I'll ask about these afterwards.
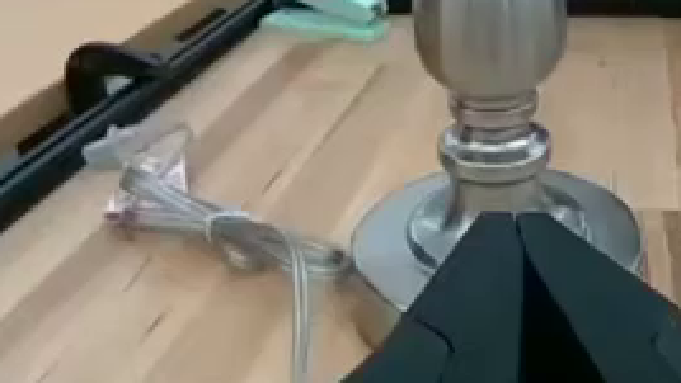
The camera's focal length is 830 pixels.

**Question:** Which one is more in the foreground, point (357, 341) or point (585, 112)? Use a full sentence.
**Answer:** Out of point (357, 341) and point (585, 112), closest to the camera is point (357, 341).

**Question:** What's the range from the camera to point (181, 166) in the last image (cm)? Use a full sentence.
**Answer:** Along the camera's viewing axis, point (181, 166) in the last image is 49.1 cm out.

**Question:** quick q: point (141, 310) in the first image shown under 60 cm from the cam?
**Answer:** Yes.

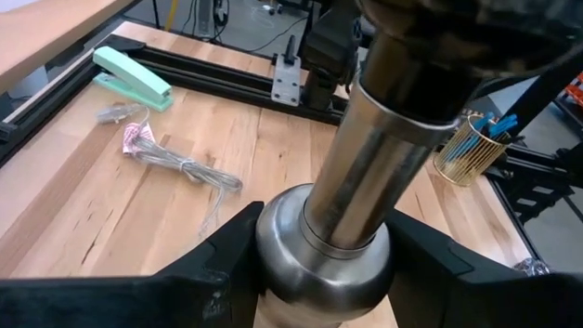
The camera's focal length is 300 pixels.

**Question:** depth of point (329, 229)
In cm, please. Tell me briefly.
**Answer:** The camera depth at point (329, 229) is 7.3 cm.

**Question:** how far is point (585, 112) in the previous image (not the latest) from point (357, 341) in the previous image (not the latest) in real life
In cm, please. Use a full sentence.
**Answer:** Taking depth into account, point (357, 341) in the previous image (not the latest) and point (585, 112) in the previous image (not the latest) are 25.7 cm apart.

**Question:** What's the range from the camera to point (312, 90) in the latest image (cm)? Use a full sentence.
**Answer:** Point (312, 90) in the latest image has a depth from the camera of 54.0 cm.

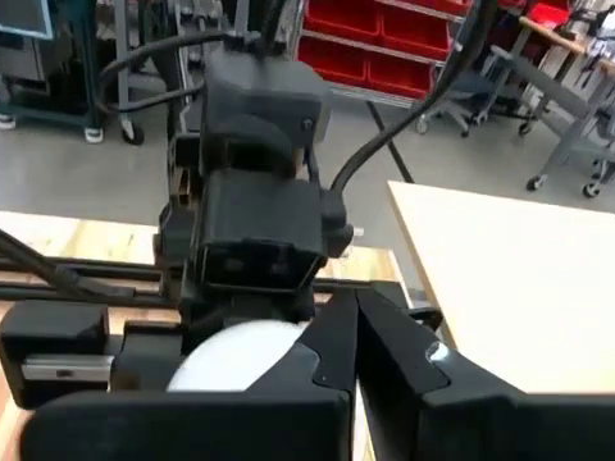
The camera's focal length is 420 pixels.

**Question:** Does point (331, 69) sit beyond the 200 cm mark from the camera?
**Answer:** Yes.

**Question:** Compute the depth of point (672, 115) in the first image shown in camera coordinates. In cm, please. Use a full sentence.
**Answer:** The estimated depth of point (672, 115) in the first image shown from the camera is 50.8 cm.

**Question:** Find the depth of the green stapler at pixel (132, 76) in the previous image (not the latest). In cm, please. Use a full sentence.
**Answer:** The distance from the camera to the green stapler at pixel (132, 76) in the previous image (not the latest) is 45.6 cm.

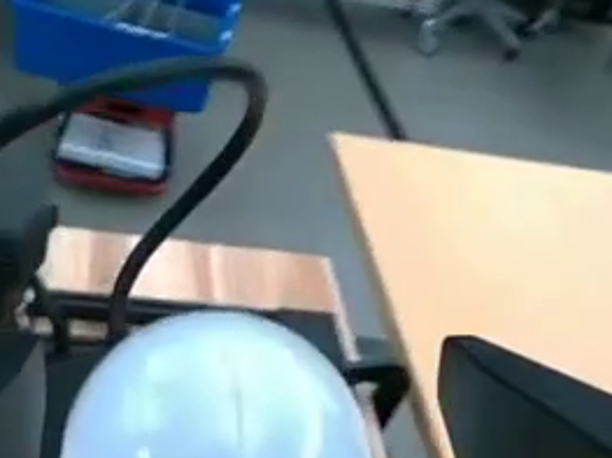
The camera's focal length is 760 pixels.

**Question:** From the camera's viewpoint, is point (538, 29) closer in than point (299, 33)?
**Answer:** No.

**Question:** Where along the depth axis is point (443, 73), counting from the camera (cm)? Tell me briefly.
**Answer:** The z-distance from the camera to point (443, 73) is 345.6 cm.

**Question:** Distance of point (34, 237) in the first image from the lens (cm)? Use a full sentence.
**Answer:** The camera sees point (34, 237) in the first image at a depth of 46.3 cm.

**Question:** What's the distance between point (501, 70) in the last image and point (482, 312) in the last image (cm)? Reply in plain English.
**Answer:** Straight-line distance, point (501, 70) in the last image to point (482, 312) in the last image: 298.2 cm.

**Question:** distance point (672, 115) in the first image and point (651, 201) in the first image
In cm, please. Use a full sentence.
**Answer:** Point (672, 115) in the first image and point (651, 201) in the first image sit about 11.1 cm from each other.

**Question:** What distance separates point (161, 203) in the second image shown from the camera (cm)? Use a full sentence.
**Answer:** Point (161, 203) in the second image shown sits 36.1 cm from the camera.

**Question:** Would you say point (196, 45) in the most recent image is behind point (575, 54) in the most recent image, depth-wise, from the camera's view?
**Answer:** No.

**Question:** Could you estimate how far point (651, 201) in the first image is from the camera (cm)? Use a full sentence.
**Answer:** Point (651, 201) in the first image is at a depth of 42.4 cm.

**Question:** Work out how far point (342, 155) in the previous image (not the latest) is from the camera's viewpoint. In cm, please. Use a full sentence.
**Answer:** In camera coordinates, point (342, 155) in the previous image (not the latest) has a depth of 280.6 cm.

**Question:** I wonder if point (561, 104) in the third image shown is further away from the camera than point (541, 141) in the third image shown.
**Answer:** No.

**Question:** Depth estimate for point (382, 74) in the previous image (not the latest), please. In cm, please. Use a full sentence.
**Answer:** In camera coordinates, point (382, 74) in the previous image (not the latest) has a depth of 318.2 cm.

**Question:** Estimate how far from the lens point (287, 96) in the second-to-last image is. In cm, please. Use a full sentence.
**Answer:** Point (287, 96) in the second-to-last image has a depth from the camera of 19.2 cm.

